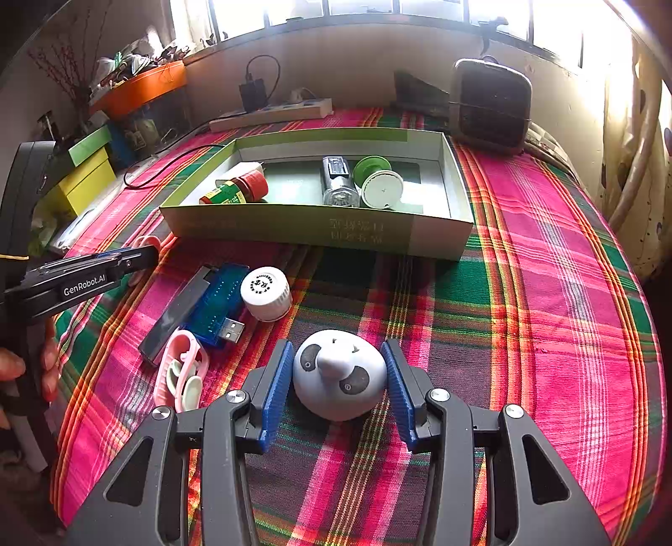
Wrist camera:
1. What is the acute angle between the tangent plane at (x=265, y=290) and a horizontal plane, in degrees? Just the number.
1
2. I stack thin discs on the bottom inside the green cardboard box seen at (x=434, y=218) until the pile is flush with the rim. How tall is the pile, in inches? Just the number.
1.3
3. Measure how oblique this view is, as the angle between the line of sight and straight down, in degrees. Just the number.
41
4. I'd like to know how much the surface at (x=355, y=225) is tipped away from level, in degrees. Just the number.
88
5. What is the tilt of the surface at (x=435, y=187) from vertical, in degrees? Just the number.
87
